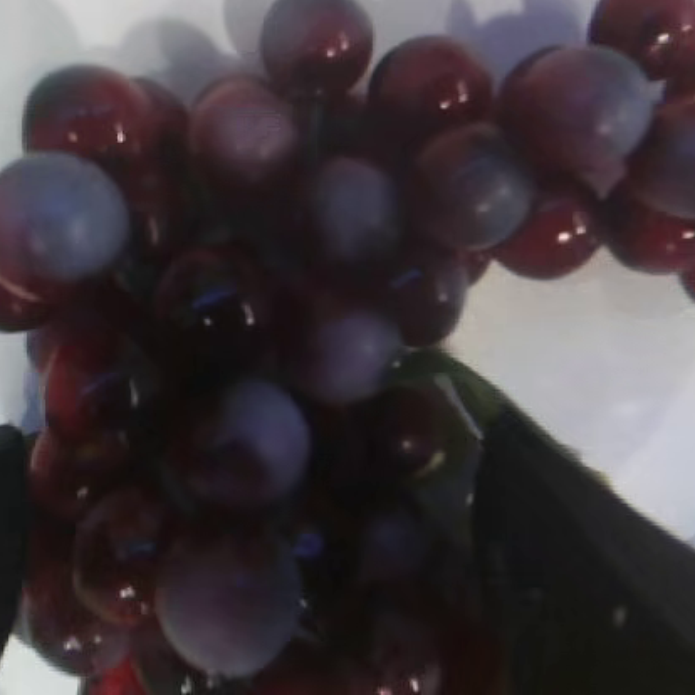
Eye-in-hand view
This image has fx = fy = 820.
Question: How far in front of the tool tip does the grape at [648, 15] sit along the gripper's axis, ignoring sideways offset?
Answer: 37 millimetres

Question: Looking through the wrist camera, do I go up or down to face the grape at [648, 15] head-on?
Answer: Up

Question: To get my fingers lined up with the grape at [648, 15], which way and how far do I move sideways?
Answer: 63 millimetres right

